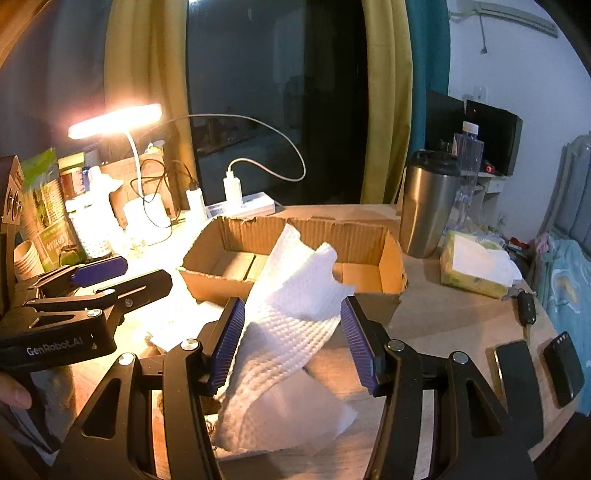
Locate an open cardboard box with one point. It may not be in the frame, in which case answer N/A. (392, 266)
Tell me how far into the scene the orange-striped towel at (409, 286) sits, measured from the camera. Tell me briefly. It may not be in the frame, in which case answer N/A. N/A
Locate a steel tumbler with one point. It may not be in the frame, in which case answer N/A. (429, 207)
Tell me if the point at (190, 328) is farther away than the point at (184, 352). Yes
